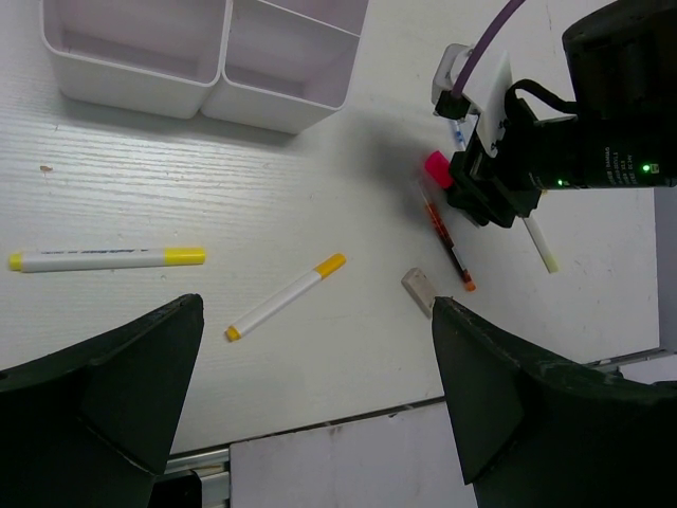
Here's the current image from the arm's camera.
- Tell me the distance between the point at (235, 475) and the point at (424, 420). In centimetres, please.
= 20
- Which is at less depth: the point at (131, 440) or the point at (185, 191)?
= point at (131, 440)
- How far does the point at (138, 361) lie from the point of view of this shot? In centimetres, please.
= 10
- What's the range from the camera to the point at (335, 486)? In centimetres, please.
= 37
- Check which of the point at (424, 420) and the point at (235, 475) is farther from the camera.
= point at (424, 420)
